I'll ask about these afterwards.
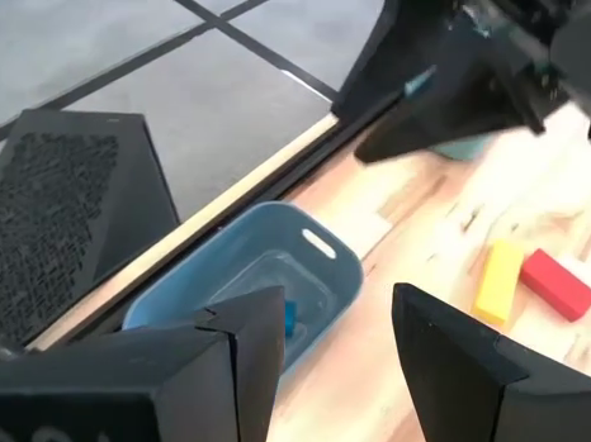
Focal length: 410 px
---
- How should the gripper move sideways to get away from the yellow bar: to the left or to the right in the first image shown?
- Left
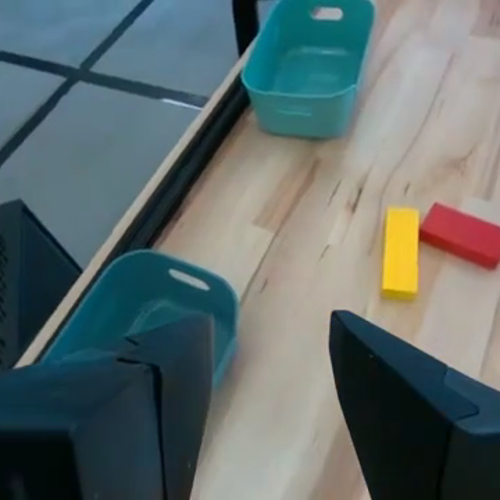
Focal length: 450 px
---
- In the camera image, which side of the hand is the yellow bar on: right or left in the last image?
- Right
